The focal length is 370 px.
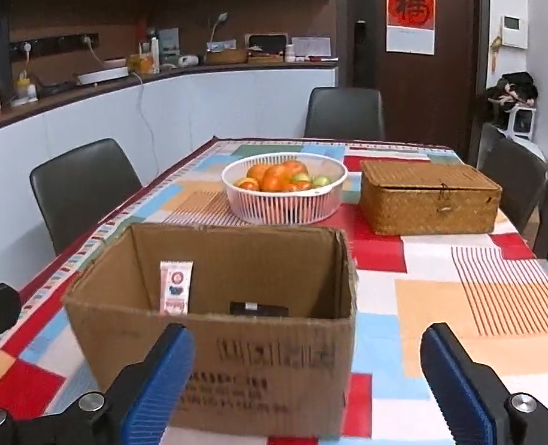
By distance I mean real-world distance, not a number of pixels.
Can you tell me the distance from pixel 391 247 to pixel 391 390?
288 mm

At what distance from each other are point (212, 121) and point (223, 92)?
0.645 feet

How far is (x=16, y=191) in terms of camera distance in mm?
985

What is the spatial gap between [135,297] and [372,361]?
27.7 centimetres

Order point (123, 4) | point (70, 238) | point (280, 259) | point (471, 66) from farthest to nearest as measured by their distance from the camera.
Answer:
point (471, 66)
point (123, 4)
point (70, 238)
point (280, 259)

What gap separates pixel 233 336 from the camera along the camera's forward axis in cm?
24.2

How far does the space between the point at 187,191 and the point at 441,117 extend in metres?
2.096

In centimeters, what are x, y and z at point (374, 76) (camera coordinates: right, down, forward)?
(66.9, -99.9, 231.0)

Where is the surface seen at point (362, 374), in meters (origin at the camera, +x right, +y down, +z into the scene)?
(0.093, 0.164, 0.367)

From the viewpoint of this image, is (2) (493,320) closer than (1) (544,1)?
Yes

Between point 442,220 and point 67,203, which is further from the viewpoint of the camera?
point 67,203

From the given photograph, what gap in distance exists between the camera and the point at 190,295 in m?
0.411

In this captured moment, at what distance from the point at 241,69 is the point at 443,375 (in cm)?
215.7

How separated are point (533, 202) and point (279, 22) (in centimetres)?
196.2

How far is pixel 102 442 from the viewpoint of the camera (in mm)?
68

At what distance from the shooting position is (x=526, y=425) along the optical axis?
0.060 meters

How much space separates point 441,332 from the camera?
10.1 cm

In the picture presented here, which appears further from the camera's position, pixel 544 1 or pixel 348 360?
pixel 544 1

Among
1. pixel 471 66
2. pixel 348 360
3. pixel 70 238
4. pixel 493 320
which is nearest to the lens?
pixel 348 360

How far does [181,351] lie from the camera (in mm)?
111

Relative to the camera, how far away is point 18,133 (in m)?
0.964

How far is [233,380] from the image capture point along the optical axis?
0.264m

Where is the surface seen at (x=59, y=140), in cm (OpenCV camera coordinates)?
(-78.8, -29.6, 116.2)
